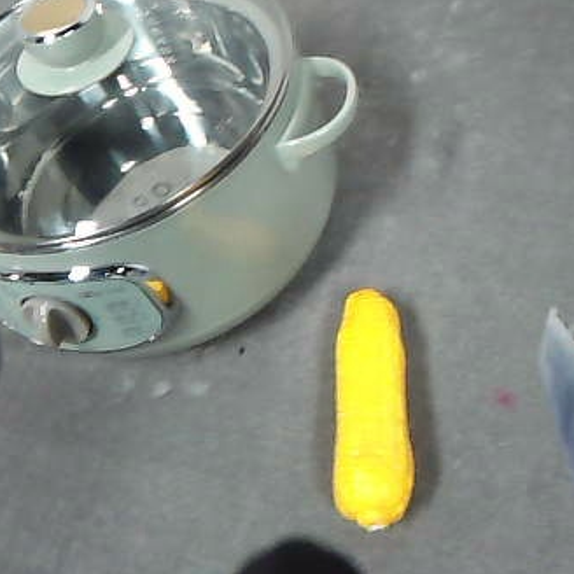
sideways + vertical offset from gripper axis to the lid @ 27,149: To line the gripper up with the lid @ 27,149 in its own frame, it should move 174 millimeters to the left and 96 millimeters down.
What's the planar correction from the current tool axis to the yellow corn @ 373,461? Go 42 millimeters to the right and 195 millimeters down.
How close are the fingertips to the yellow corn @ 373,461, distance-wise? Around 282 millimeters to the yellow corn @ 373,461.
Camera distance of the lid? Close to 528 millimeters.
